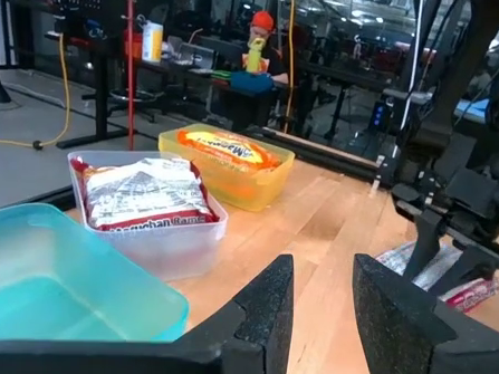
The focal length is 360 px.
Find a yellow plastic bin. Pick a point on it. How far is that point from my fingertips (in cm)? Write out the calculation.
Where the fingertips would meet: at (321, 267), depth ≈ 11.0 cm
Yellow plastic bin: at (248, 190), depth ≈ 50.6 cm
Ahead = object depth - fingertip depth = 50.6 - 11.0 = 39.6 cm
Right of the fingertips ≈ -6.5 cm
Down from the fingertips ≈ -3.9 cm
Straight-line distance = √(ahead² + right² + down²) = √(39.6² + (-6.5)² + (-3.9)²) = 40.3 cm
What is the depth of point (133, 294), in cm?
27.3
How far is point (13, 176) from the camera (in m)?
2.023
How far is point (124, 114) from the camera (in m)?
3.398
